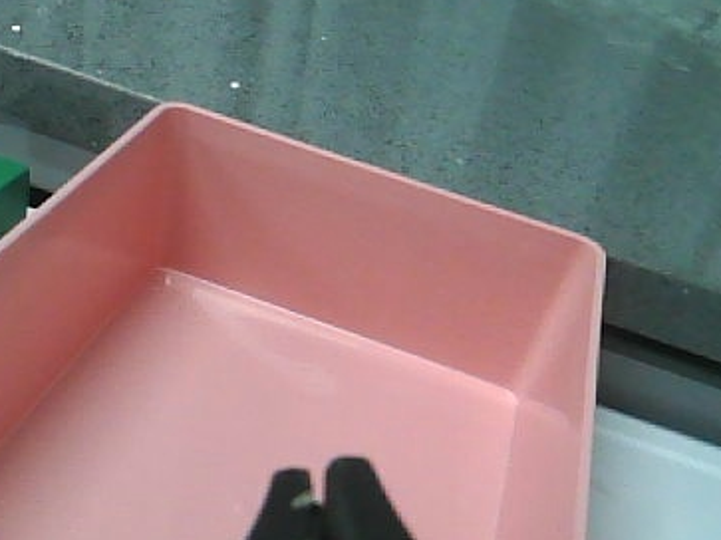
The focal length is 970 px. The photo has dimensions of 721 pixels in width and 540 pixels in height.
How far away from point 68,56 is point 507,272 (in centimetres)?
26.4

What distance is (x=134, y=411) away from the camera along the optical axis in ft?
1.460

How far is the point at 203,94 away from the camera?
0.534 meters

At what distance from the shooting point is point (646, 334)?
0.505 meters

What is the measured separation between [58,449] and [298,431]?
0.362ft

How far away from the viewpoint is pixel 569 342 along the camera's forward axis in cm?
45.1

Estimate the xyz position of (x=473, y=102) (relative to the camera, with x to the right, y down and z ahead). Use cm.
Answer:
(7.2, -10.7, 62.5)

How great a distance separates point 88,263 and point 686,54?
1.843 feet

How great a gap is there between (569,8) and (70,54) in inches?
18.46

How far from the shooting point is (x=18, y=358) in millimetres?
402

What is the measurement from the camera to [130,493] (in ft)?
1.329

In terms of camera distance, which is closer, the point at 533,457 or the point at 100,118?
the point at 533,457

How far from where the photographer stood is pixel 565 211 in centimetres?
52.0

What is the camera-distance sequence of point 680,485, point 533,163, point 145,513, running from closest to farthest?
point 145,513
point 680,485
point 533,163

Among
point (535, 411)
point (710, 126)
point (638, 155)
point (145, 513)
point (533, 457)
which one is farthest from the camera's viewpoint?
point (710, 126)

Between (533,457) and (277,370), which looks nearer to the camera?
(533,457)

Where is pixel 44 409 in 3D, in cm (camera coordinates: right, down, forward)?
(-14.2, 6.3, 43.2)

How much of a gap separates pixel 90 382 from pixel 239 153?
136mm

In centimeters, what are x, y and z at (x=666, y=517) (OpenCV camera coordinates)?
(14.9, 12.1, 48.1)

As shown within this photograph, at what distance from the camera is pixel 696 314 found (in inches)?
19.46

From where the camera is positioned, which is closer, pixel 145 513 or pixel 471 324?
pixel 145 513

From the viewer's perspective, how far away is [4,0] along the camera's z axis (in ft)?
1.888
